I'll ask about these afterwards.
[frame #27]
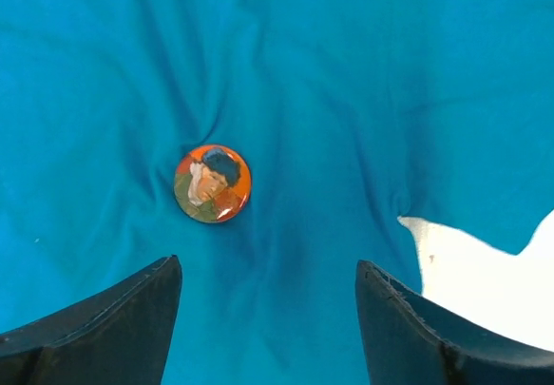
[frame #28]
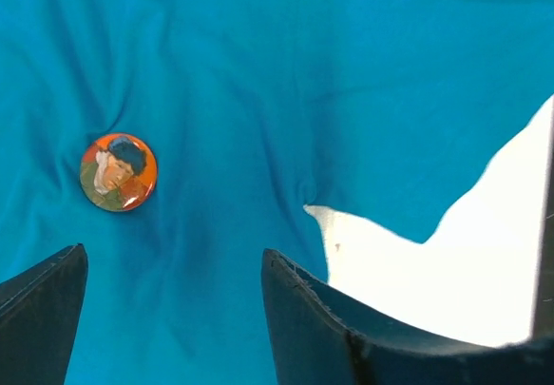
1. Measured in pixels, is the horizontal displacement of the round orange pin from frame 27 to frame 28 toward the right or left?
left
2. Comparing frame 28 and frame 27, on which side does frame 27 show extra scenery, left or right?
left
